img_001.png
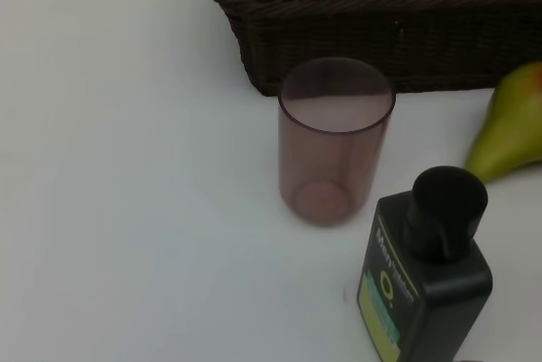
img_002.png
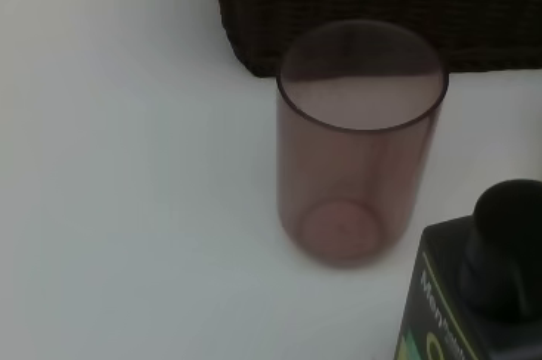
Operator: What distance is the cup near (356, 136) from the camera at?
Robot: Roughly 334 mm.
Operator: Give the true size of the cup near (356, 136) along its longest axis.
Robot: Roughly 106 mm.
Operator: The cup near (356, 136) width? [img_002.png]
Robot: Roughly 62 mm.
